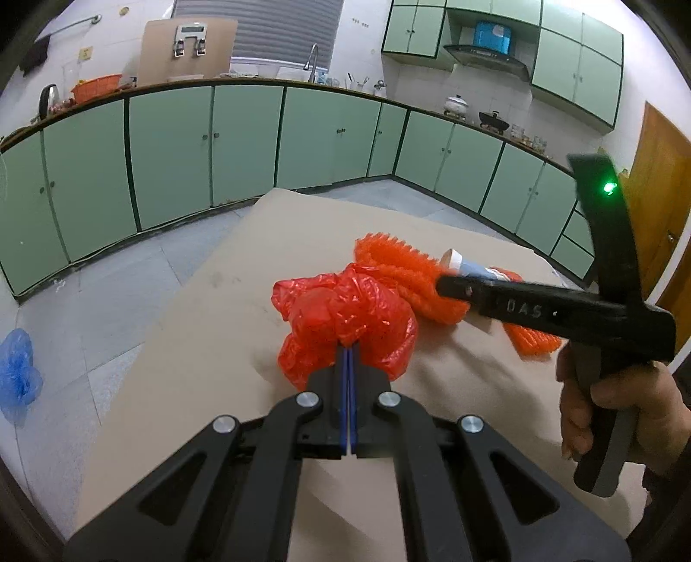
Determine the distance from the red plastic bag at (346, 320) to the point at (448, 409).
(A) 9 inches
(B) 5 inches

B

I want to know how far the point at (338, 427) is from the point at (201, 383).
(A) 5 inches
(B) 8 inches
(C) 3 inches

A

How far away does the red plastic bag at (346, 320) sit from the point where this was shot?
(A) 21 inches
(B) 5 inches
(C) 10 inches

B

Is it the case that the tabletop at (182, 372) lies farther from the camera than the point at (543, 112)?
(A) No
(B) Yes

A

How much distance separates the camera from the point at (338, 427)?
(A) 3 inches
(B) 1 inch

A

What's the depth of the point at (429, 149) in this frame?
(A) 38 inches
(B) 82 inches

B

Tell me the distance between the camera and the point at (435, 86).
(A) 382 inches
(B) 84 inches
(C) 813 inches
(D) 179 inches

B

